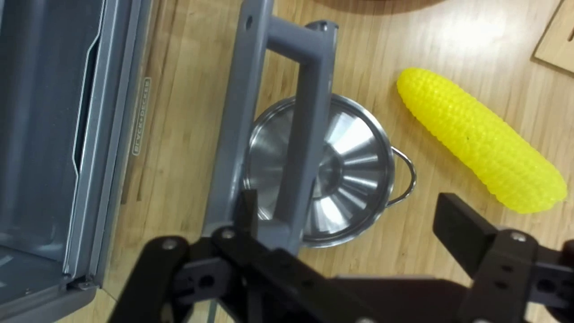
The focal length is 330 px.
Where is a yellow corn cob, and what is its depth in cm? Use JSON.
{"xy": [521, 177], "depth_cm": 24.8}
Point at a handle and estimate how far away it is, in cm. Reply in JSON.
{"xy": [407, 160], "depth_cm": 30.0}
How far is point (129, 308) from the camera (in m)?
0.081
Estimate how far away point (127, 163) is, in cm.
34.9
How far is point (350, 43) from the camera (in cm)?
31.2
